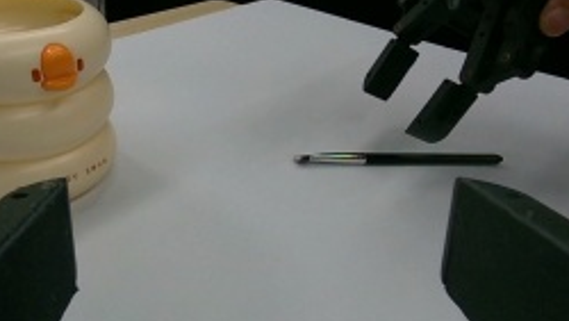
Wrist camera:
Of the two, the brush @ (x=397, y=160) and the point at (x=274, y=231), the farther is the brush @ (x=397, y=160).
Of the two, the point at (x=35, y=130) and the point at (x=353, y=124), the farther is the point at (x=353, y=124).
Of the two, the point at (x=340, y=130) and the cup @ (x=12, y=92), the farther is the point at (x=340, y=130).
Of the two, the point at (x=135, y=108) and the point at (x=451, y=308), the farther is the point at (x=135, y=108).
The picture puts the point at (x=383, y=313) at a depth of 24 cm.
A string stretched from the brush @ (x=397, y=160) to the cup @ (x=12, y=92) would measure 25 cm.
